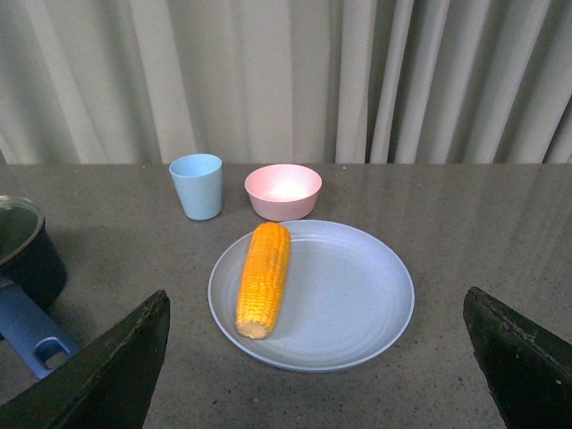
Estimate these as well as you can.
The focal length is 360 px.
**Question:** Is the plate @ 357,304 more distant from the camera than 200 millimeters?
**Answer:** Yes

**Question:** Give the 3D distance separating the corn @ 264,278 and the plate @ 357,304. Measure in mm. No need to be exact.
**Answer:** Roughly 109 millimeters

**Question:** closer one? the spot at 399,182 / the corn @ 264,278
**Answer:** The corn @ 264,278

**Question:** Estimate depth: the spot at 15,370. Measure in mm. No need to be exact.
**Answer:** Roughly 339 millimeters

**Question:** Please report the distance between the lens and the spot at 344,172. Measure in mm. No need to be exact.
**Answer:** Roughly 693 millimeters

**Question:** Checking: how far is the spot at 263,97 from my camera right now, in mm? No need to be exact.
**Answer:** Roughly 643 millimeters

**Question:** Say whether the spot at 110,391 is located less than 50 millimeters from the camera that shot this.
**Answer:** No

